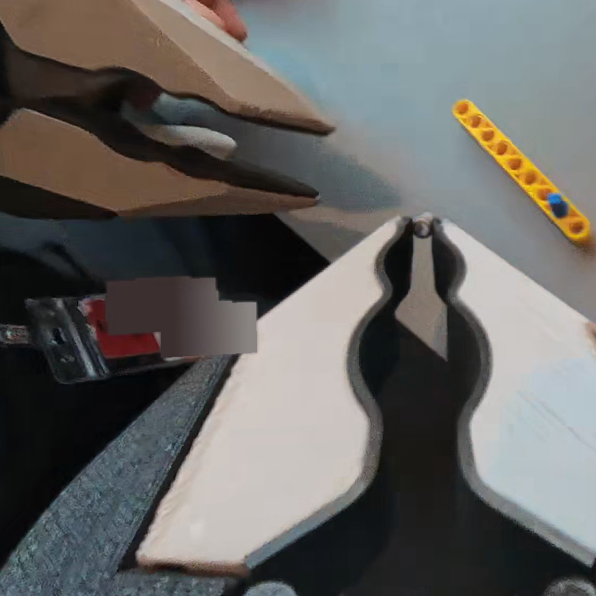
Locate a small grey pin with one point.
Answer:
(422, 225)

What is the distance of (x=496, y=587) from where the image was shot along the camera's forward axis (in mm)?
164

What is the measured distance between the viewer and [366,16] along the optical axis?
0.831 ft

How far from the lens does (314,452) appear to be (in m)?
0.077

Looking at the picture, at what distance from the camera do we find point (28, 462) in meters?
0.335

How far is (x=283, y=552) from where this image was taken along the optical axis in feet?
0.218

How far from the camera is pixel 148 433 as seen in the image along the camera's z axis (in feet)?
0.278
